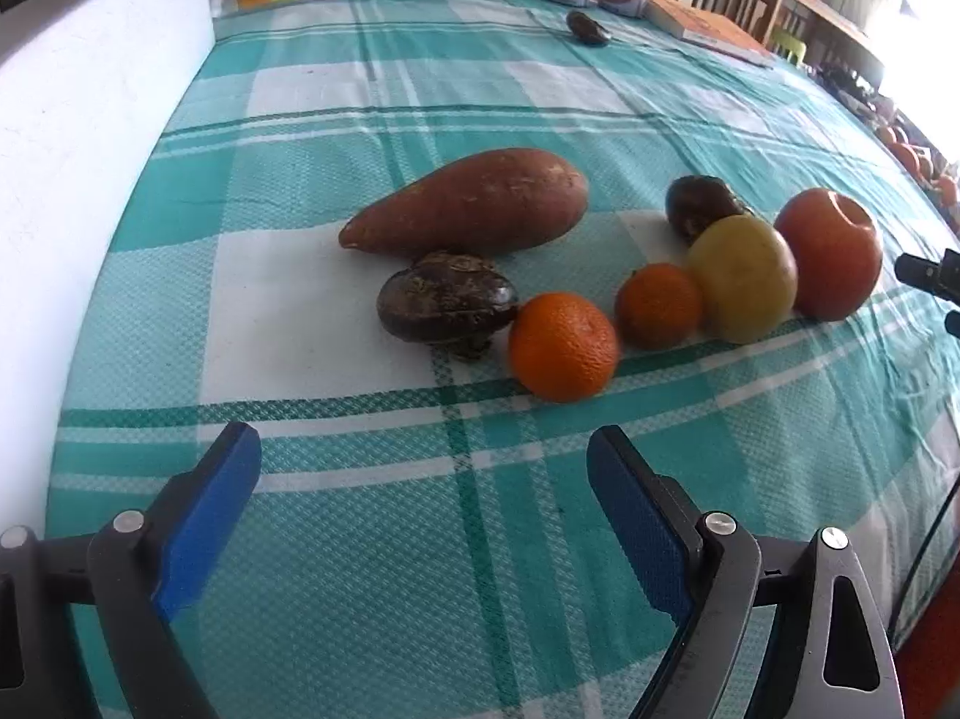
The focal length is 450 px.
Query: what length is the dark brown fruit seen at (445,300)
Use centimeters. No need to be exact. Leave out the unit.
Result: 4
Query: Find the distance between the teal checked tablecloth seen at (397,62) and the sweet potato seen at (471,212). Use centimeters. No need to be exact. Leave out the unit.
Result: 20
Query: whats closer to the camera the dark brown fruit seen at (445,300) or the teal checked tablecloth seen at (397,62)
Result: dark brown fruit
Query: Quick check: width of the dark brown fruit seen at (445,300) (centimeters)? No need to be exact. Leave out the unit.
Result: 3
Query: How far do you reckon the dark brown fruit seen at (445,300) is from the yellow-green apple seen at (745,278) (centimeters)? No need to be exact. Leave out the unit.
Result: 11
Query: Need depth of the yellow-green apple seen at (745,278) from the camera. Use centimeters. No need to be exact. Leave out the unit.
Result: 13
